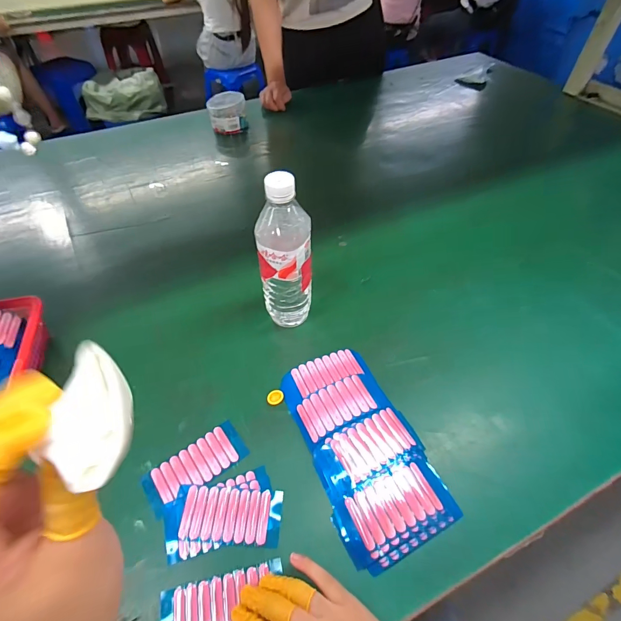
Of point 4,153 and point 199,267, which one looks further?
point 4,153

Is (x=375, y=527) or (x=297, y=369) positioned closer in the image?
(x=375, y=527)

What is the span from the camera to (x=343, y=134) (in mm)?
1259

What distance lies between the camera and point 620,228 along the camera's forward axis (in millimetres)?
1184

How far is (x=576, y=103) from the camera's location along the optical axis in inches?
45.51

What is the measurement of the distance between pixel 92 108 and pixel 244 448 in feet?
8.262

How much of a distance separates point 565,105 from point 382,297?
1.131 metres

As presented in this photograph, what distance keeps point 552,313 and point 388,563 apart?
44.0 centimetres

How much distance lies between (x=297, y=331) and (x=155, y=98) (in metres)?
2.292

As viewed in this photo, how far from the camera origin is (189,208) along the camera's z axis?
2.413 feet

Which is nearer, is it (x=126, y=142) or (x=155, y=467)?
(x=155, y=467)

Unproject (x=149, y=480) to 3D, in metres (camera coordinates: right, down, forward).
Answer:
(-0.187, 0.198, 0.392)

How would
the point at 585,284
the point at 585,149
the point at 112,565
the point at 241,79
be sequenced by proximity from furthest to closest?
the point at 241,79
the point at 585,149
the point at 585,284
the point at 112,565

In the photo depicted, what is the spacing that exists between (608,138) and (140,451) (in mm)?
1505

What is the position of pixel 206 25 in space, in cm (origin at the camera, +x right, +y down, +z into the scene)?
(-63.9, -173.2, 222.6)

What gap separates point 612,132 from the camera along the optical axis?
3.624 ft

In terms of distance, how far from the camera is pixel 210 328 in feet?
1.835

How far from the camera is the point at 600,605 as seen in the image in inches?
35.80

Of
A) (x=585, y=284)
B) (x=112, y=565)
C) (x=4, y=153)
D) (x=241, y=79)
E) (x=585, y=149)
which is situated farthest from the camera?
(x=241, y=79)

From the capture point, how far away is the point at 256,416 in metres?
0.451

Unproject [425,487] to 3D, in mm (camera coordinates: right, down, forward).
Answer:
(122, 189, 362)

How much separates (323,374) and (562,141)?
1.318 metres

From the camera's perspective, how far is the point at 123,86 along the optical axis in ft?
6.983
